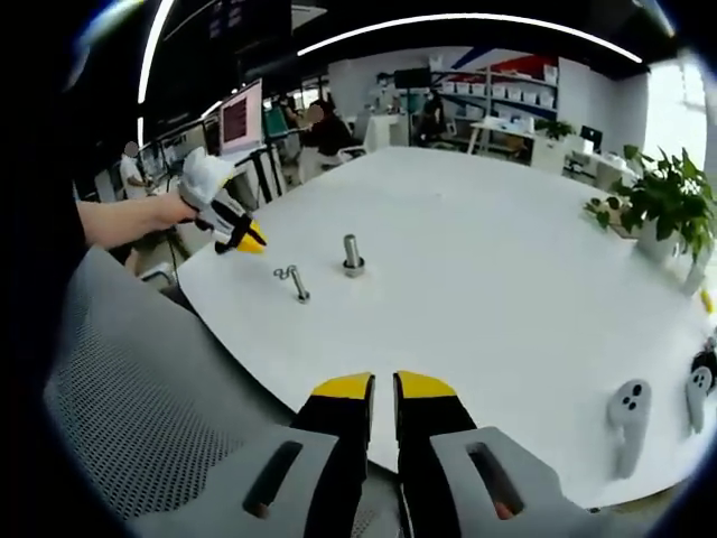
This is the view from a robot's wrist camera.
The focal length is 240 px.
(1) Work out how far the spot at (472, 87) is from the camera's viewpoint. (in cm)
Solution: ~386.8 cm.
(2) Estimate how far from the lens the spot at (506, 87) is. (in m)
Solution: ~3.390 m.
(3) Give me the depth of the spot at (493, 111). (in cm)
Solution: ~396.3 cm.
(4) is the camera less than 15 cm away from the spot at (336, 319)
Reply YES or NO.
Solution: NO.
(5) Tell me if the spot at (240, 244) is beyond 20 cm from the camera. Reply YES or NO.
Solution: YES.
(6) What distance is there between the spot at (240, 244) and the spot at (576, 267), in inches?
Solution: ~24.4 in.
